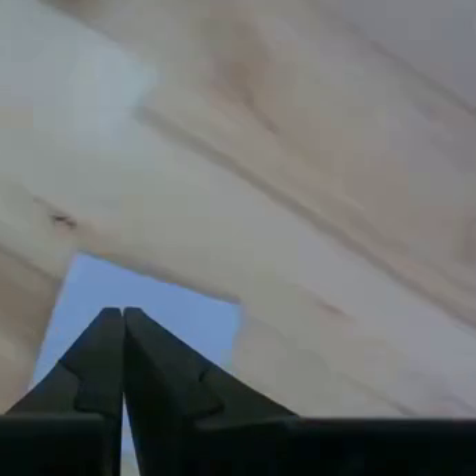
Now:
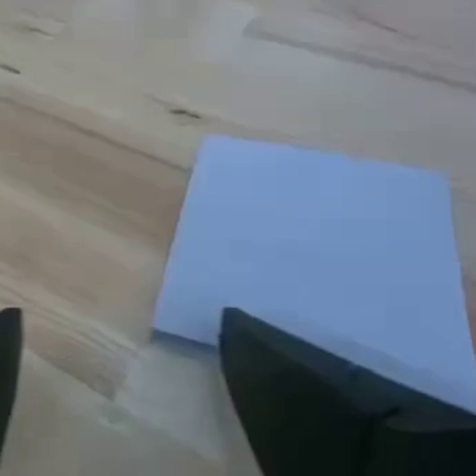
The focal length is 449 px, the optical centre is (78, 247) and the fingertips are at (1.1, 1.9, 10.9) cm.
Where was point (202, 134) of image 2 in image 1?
[74, 250]
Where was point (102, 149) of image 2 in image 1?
out of view
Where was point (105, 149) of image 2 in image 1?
out of view
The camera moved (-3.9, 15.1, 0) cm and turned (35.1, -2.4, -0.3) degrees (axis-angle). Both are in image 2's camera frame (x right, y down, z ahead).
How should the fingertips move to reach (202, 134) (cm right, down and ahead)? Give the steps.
In image 1: (74, 250)
Lens distortion: small
With the camera's turn undone = (74, 250) rotated by (-35.1, 2.4, 0.3) degrees = (94, 567)
Parallax in y = 567 - 134 = 433 px
Pixels from centre = 567 - 247 = 320 px
Depth = (focal length · move down - pixels from centre · move ahead) / parallax = (449 · 15.1 - 320 · 0) / 433 = (6779.9 - 0) / 433 = 6779.9 / 433 = 15.7 cm
Right of the camera = (x - centre x) · depth / focal length = (202 - 78) · 15.7 / 449 = 4.3 cm
Down from the camera = (y - centre y) · depth / focal length = (134 - 247) · 15.7 / 449 = -4.0 cm
Offset = (right, down, depth) - fingertips = (4.3, -4.0, 15.7) - (1.1, 1.9, 10.9) = (3.2, -5.9, 4.8) cm
Between the fingers? no
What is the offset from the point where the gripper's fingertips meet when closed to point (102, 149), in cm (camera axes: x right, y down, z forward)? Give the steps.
In image 1: out of view, so can't triangulate
Depth ≈ 15.9 cm
Right of the camera = (x - centre x) · depth / focal length = (102 - 78) · 15.9 / 449 = 0.8 cm
Down from the camera = (y - centre y) · depth / focal length = (149 - 247) · 15.9 / 449 = -3.5 cm
Offset = (right, down, depth) - fingertips = (0.8, -3.5, 15.9) - (1.1, 1.9, 10.9) = (-0.3, -5.4, 5.0) cm
Between the fingers? no
